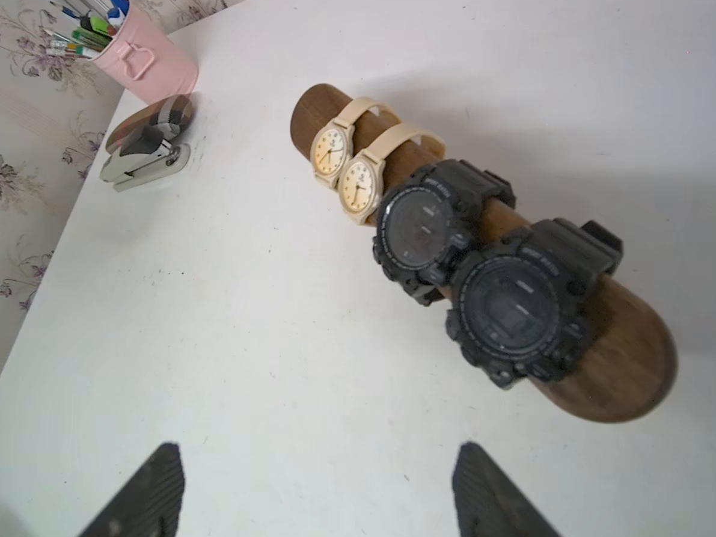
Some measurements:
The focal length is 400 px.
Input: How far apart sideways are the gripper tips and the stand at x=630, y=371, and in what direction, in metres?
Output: right by 0.112 metres
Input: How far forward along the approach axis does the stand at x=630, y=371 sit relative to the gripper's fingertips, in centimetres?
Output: approximately 4.7 centimetres
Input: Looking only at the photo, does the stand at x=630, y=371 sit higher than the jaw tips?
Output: yes
